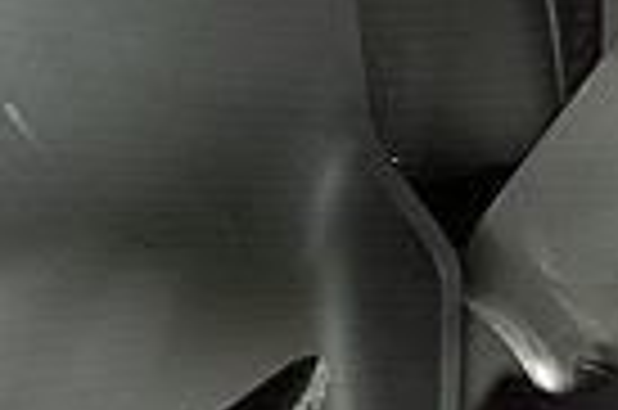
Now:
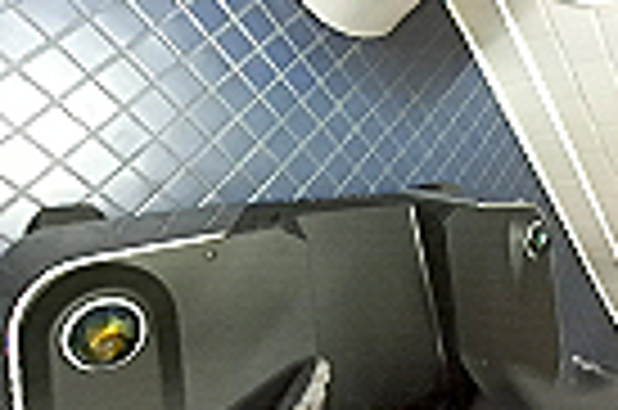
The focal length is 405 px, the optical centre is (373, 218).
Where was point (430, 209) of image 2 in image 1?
out of view
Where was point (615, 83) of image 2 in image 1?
out of view
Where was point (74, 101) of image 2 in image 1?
out of view
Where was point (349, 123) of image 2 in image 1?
out of view
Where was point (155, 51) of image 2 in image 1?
out of view
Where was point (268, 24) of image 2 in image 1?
out of view
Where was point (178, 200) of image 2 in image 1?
out of view
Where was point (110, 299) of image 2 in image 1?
out of view
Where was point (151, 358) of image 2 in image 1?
out of view
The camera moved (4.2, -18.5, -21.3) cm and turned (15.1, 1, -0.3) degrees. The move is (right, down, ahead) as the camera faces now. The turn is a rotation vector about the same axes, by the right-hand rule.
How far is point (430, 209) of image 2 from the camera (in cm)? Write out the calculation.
In image 1: out of view, so can't triangulate
Depth ≈ 52.0 cm
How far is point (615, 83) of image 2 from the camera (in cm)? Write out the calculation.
In image 1: out of view, so can't triangulate
Depth ≈ 65.5 cm
